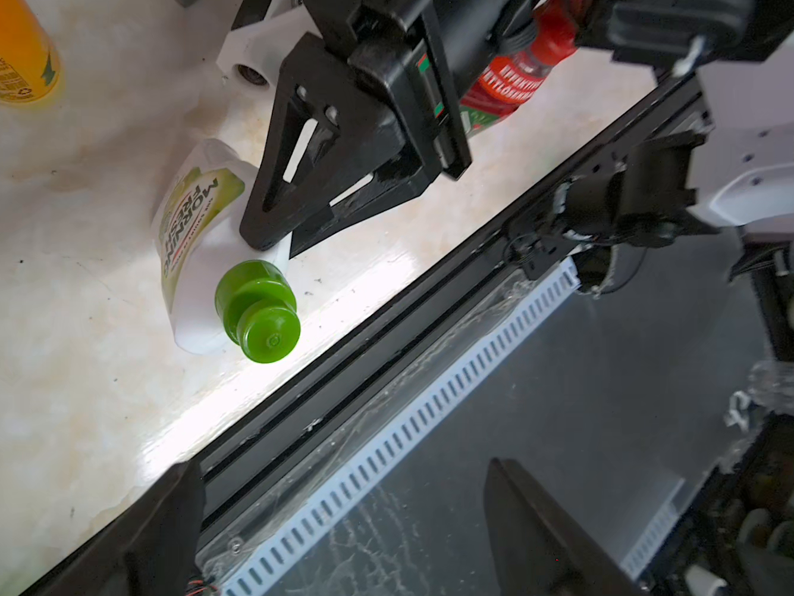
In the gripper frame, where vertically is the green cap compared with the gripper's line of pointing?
up by 0.4 cm
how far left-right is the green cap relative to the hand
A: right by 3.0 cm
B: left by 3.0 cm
B
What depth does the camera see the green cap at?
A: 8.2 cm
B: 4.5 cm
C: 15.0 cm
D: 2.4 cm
C
